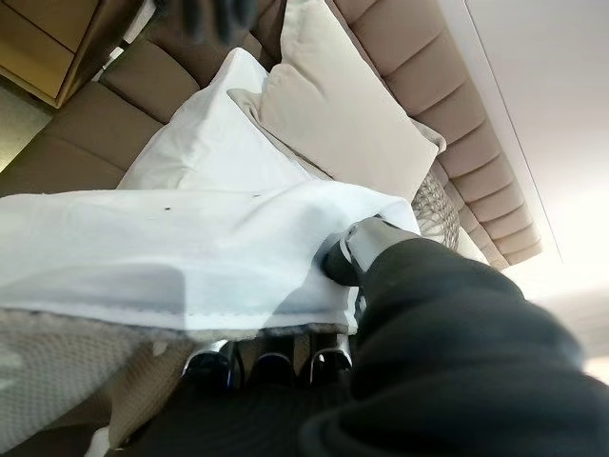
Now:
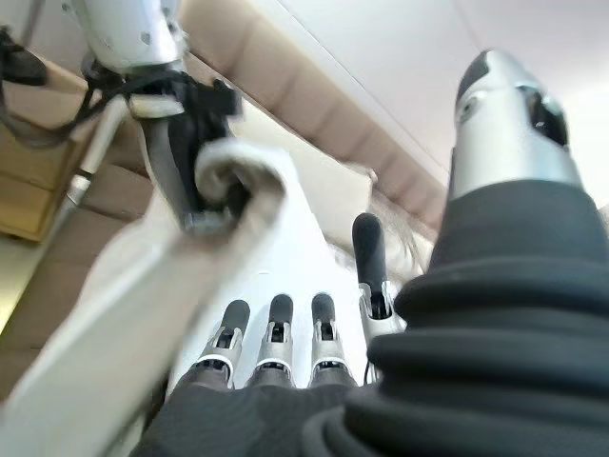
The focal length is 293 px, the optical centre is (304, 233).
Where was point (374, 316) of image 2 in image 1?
on the gripper
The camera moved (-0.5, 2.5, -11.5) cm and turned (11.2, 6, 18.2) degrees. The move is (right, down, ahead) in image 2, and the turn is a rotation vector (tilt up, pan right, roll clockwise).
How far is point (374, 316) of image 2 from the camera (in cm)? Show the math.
Same point in image 1: it moves with the camera, so can't triangulate
Depth ≈ 10.6 cm
